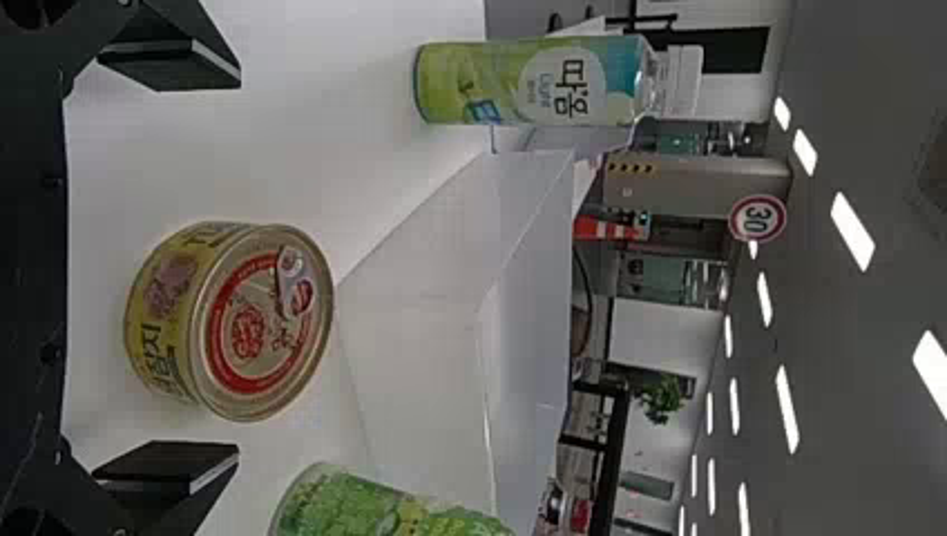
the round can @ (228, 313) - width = 8 centimeters.
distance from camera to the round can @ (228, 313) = 17 centimeters.
